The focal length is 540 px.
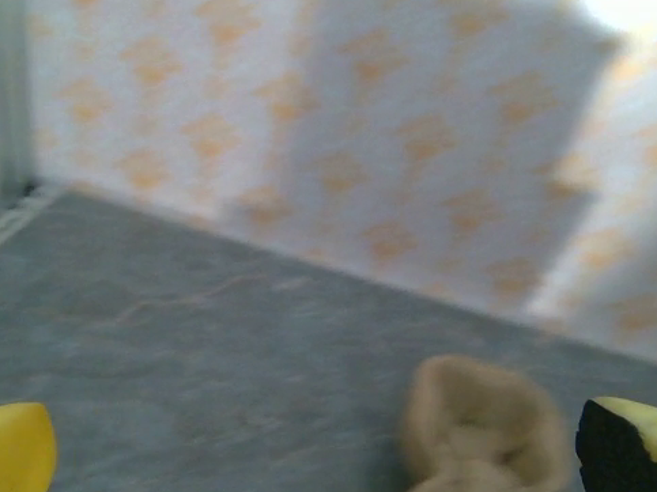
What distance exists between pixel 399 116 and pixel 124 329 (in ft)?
1.053

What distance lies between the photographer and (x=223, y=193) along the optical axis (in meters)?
0.594

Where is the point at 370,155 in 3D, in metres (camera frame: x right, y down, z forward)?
(0.043, -0.093, 0.547)

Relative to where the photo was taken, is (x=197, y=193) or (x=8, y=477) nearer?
(x=8, y=477)

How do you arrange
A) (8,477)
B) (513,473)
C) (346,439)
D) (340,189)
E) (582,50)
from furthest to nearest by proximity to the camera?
(340,189)
(582,50)
(346,439)
(513,473)
(8,477)

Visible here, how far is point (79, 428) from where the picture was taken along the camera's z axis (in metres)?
0.367

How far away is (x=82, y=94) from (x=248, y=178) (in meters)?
0.199

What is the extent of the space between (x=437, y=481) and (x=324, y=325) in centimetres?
21.1

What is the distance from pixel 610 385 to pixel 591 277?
112 millimetres

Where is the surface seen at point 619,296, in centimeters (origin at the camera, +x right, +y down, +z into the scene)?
(31.5, 5.5, 59.0)

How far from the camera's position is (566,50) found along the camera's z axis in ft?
1.543

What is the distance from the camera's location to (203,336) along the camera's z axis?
46.4 cm

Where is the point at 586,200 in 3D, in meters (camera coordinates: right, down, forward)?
(0.257, -0.046, 0.539)

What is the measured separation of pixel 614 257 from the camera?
22.34 inches

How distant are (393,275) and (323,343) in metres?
0.153

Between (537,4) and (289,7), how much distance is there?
21.7 cm

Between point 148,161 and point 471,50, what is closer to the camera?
point 471,50

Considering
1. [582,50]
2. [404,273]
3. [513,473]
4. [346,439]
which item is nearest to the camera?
[513,473]

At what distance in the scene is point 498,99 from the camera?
0.501 metres

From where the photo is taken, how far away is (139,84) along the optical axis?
0.542 m

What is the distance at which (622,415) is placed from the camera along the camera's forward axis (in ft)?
0.276

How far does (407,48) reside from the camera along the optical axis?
487mm

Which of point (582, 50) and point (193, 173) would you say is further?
point (193, 173)
